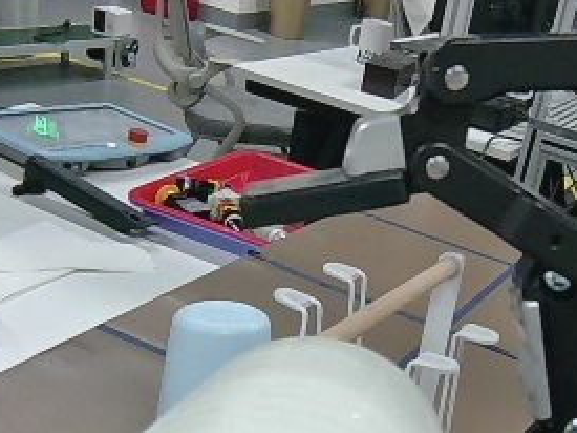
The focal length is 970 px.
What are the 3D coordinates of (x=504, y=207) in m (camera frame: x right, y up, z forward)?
(0.047, 0.002, 0.211)

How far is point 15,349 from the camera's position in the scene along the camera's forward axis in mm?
979

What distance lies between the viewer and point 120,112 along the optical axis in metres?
1.657

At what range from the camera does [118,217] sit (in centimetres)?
127.6

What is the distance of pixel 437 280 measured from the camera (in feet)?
2.154

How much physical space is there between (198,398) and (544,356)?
8.3 centimetres

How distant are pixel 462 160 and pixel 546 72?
26 mm

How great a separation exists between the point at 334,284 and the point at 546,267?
0.841 metres

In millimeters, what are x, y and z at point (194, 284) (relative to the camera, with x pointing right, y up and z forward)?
(-94, -69, 995)

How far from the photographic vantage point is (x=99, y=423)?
74.5 centimetres

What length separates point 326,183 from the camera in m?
0.215

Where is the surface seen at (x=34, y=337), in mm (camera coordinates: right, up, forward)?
(-252, -122, 1006)

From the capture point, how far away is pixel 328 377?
0.190m

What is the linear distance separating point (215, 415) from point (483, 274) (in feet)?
3.264

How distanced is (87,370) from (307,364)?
2.113 ft

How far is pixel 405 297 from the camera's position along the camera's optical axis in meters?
0.624

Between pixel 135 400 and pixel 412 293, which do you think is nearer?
pixel 412 293

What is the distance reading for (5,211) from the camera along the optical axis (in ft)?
4.219

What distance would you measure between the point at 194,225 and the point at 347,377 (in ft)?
3.546
